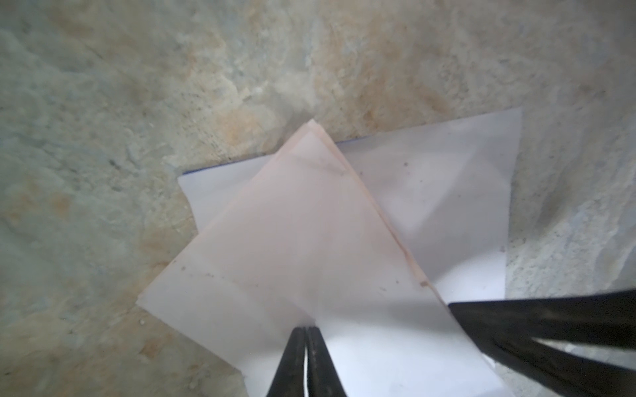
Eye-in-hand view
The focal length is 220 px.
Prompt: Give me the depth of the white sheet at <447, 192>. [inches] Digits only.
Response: 3.5

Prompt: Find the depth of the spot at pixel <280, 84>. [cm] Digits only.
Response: 7.3

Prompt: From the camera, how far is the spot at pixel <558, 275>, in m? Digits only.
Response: 0.109

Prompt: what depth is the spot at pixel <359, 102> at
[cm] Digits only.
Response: 7.7

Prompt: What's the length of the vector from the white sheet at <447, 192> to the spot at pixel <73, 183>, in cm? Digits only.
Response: 13.3

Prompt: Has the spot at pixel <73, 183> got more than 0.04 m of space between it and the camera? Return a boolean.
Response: true

